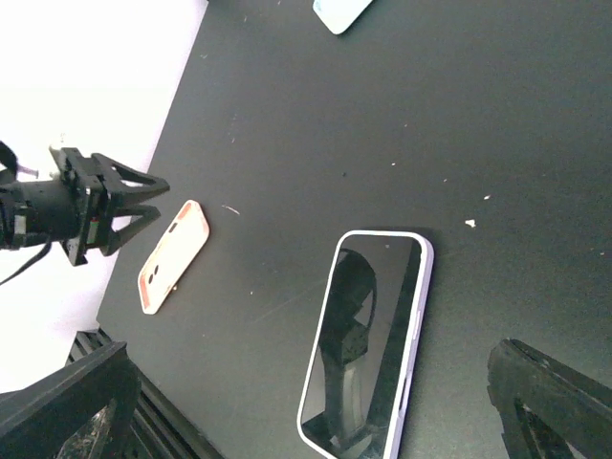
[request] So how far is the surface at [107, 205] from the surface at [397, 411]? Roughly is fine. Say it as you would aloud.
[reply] Twenty-nine centimetres
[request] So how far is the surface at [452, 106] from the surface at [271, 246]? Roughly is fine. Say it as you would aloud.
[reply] Twenty centimetres
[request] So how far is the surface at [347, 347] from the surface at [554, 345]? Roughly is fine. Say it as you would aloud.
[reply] Twelve centimetres
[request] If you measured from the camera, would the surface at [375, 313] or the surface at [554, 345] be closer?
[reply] The surface at [554, 345]
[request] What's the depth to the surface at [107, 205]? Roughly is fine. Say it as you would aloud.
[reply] Thirty-four centimetres
